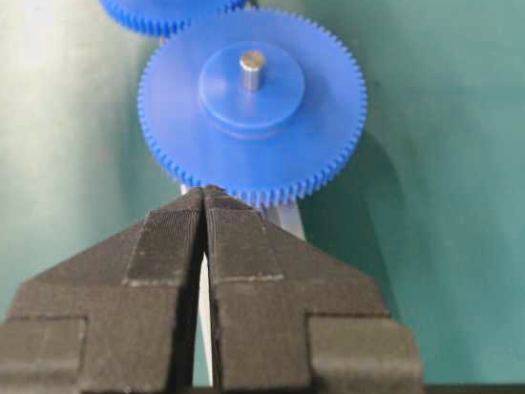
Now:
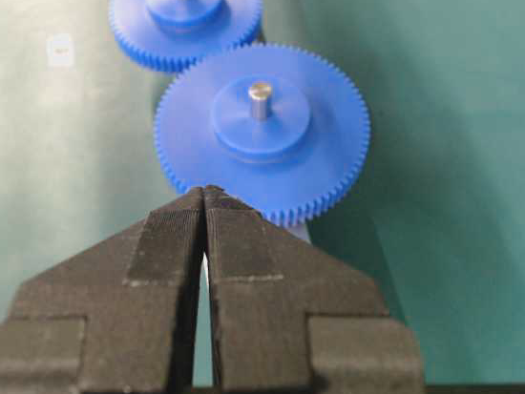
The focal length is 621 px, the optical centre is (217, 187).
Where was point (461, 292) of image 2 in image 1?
[454, 275]
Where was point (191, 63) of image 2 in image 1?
[178, 27]
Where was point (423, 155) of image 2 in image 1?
[419, 129]
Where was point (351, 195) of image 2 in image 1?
[344, 172]
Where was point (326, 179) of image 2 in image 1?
[319, 156]
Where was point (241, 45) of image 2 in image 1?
[233, 9]
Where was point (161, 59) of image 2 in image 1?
[147, 22]
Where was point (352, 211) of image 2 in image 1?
[344, 187]
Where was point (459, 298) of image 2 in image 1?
[452, 280]
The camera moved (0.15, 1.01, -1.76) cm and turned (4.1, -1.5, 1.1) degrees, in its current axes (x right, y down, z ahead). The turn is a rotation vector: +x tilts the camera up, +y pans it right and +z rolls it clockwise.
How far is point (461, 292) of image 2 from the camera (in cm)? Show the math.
Same point in image 1: (454, 275)
Lens distortion: small
Corrected for the turn = (454, 275) rotated by (-4.1, 1.5, -1.1) degrees = (478, 317)
Parallax in y = 317 - 292 = 25 px
Pixels from centre = 317 - 187 = 130 px
Depth = (focal length * move down - pixels from centre * move ahead) / parallax = (621 * 1.01 - 130 * (-1.76)) / 25 = (627.21 - (-228.8)) / 25 = 856.01 / 25 = 34.2 cm
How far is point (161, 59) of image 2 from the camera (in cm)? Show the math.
Same point in image 1: (147, 22)
Lens distortion: small
Corrected for the turn = (147, 22) rotated by (-4.1, 1.5, -1.1) degrees = (162, 70)
Parallax in y = 70 - 59 = 11 px
Pixels from centre = 70 - 187 = -117 px
Depth = (focal length * move down - pixels from centre * move ahead) / parallax = (621 * 1.01 - (-117) * (-1.76)) / 11 = (627.21 - 205.92) / 11 = 421.29 / 11 = 38.3 cm
